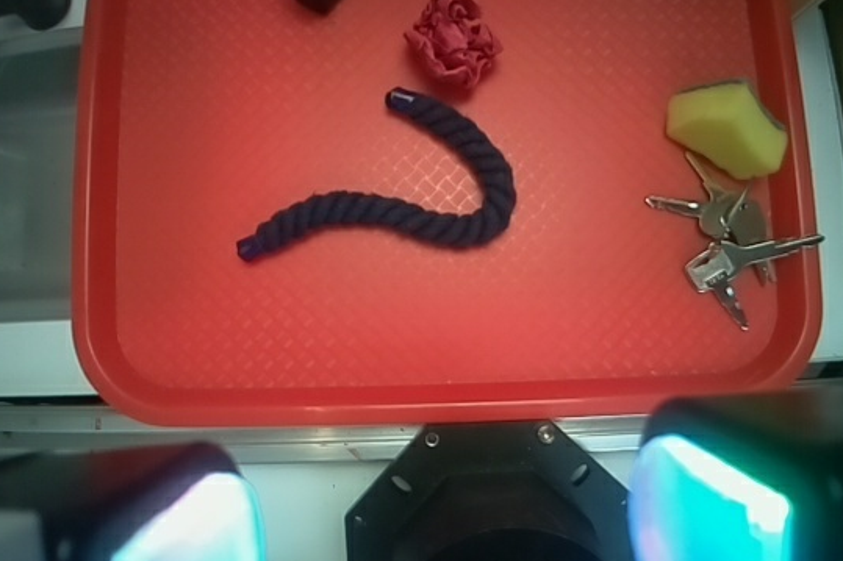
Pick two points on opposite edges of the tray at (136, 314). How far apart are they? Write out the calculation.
Physical size ~ 40.4 cm
Edge pixels: (77, 167), (807, 167)
Size in pixels = 807 - 77 = 730 px
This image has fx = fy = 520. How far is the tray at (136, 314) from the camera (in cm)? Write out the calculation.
Depth = focal length * physical size / size in pixels = 520 * 40.4 / 730 = 28.8 cm
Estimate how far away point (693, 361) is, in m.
0.285
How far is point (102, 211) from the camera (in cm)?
27.5
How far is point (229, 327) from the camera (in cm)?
27.8
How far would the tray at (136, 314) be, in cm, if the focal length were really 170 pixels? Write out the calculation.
Depth = focal length * physical size / size in pixels = 170 * 40.4 / 730 = 9.4 cm
